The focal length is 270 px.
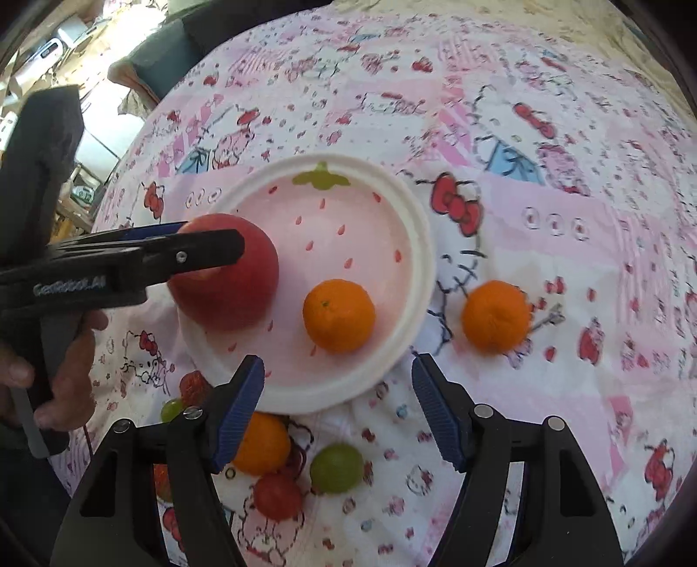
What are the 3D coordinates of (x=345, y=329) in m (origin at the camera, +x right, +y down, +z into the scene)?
(0.005, 0.022, 0.148)

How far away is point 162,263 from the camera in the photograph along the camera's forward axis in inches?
3.81

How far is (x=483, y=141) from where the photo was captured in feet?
0.569

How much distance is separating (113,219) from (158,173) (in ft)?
0.363

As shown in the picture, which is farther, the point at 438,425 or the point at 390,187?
the point at 390,187

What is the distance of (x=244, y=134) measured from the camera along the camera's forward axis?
25.1 centimetres

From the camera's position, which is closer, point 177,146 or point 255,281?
point 255,281

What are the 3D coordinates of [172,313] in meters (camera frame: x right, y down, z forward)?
(-0.146, 0.021, 0.205)

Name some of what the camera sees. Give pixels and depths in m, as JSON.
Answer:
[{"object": "pink cartoon-cat patterned cloth", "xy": [543, 411], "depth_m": 0.114}, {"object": "round red fruit", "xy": [278, 495], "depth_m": 0.120}, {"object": "bowl", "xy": [418, 244], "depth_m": 0.163}, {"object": "apple", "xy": [231, 279], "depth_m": 0.153}, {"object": "red strawberry", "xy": [194, 386], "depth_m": 0.162}, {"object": "green grape", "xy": [336, 469], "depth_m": 0.124}]

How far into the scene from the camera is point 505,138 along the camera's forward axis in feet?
0.558

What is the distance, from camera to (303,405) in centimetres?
14.7

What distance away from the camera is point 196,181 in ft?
0.829

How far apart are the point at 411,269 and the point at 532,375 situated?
107 mm

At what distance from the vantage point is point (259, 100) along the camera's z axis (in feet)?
0.920

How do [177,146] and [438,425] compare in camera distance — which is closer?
[438,425]

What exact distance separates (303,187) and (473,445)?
217mm

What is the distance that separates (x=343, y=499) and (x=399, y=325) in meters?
0.115

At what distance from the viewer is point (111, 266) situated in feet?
0.235
